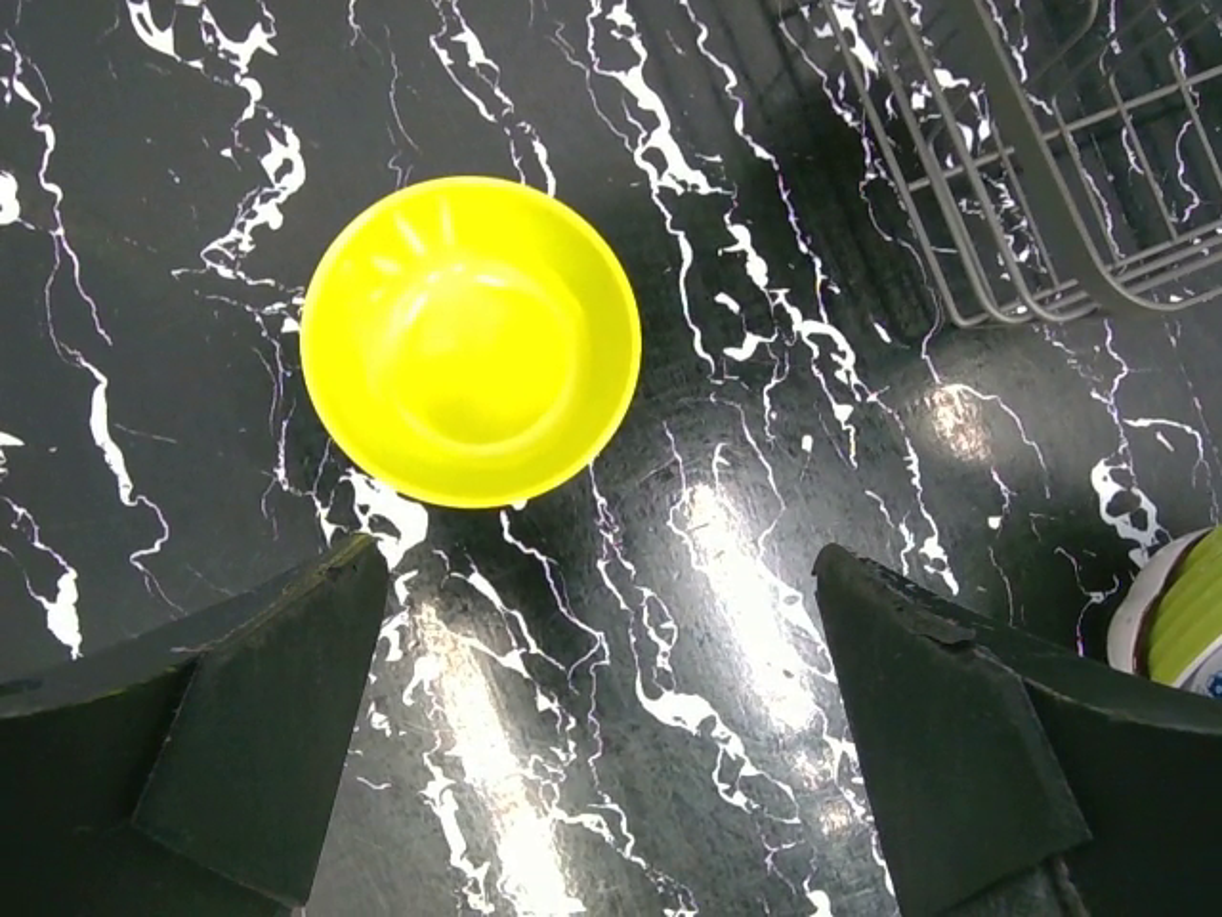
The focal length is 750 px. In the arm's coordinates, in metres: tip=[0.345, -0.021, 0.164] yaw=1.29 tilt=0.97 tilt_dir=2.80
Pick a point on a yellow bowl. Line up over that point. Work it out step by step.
Yellow bowl: pixel (472, 323)
Spot straight below the gripper: (571, 551)
Gap right in the picture ~ -0.041 m
Gap up in the picture ~ 0.087 m
Picture right, in the arm's axes = (cos(yaw), sin(yaw)) = (cos(1.29), sin(1.29)) = (0.277, 0.961)
Picture up, in the arm's axes = (-sin(yaw), cos(yaw)) = (-0.961, 0.277)
Move = gap right * picture right + gap up * picture up = -0.041 * (0.277, 0.961) + 0.087 * (-0.961, 0.277) = (-0.095, -0.015) m
Goal = tip + move = (0.345, -0.021) + (-0.095, -0.015) = (0.250, -0.036) m
Length of the move = sqrt((-0.095)**2 + (-0.015)**2) = 0.096 m
Lined up before moving (within 0.02 m)? 0.096 >= 0.02, so no
